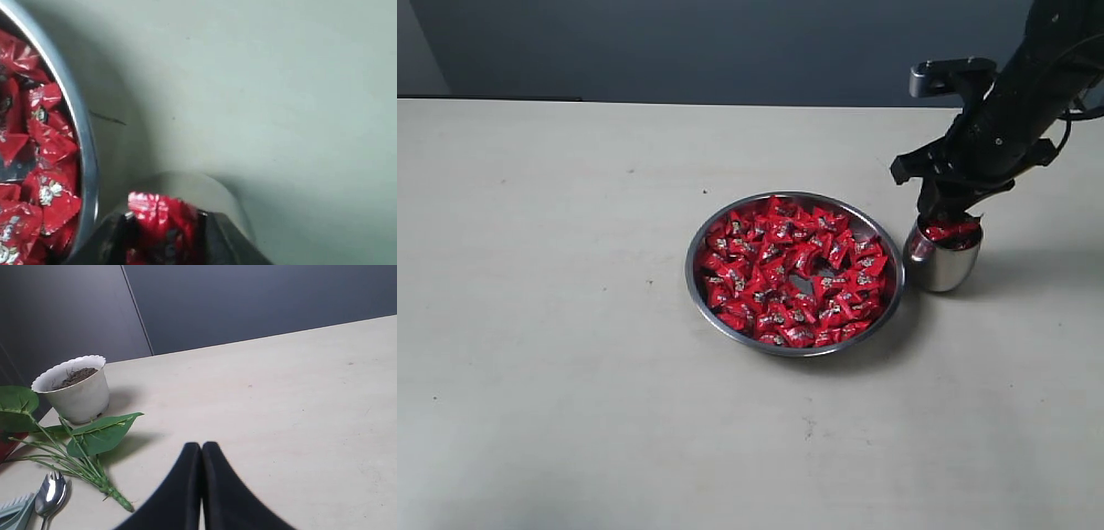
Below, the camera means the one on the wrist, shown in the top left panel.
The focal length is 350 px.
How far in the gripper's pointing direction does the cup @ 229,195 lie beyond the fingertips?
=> 7.6 cm.
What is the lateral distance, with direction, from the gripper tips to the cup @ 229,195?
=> 3.7 cm right.
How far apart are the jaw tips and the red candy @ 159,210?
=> 1.3 cm.
